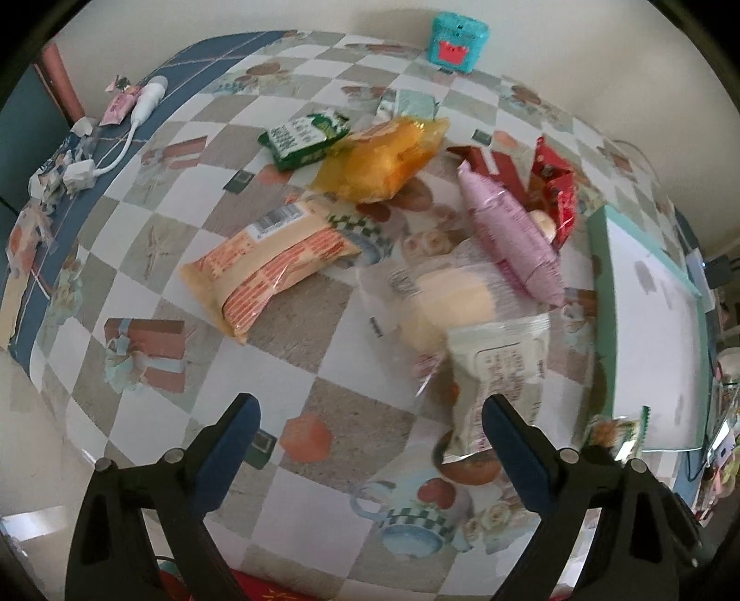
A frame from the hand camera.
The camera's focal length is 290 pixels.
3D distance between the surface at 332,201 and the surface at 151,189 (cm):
18.9
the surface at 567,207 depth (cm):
16.6
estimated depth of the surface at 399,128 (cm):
16.5
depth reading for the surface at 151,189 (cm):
19.6
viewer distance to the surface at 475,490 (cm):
15.5
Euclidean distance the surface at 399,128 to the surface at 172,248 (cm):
19.4
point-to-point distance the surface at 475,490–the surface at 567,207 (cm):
21.4
